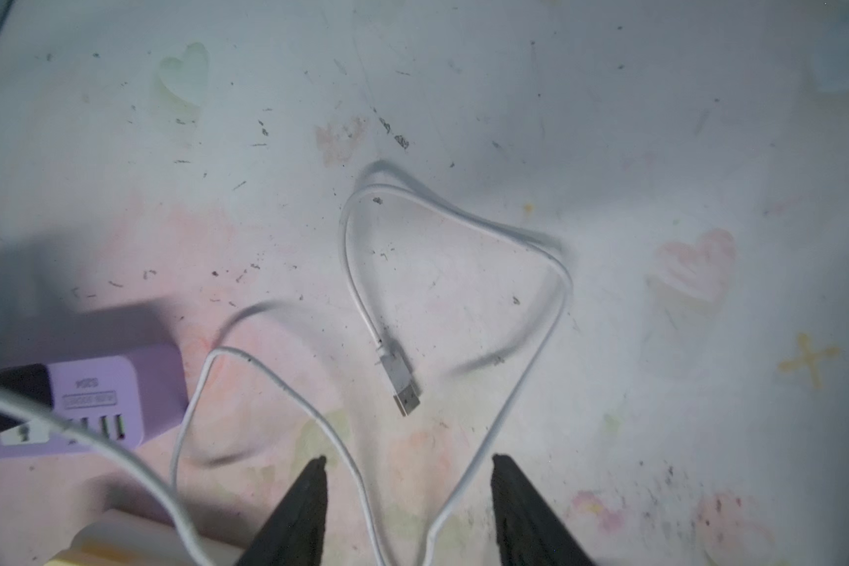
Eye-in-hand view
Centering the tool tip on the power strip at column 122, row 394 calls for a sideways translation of fifteen centimetres to the left.
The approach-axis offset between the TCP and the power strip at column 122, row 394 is seven centimetres.
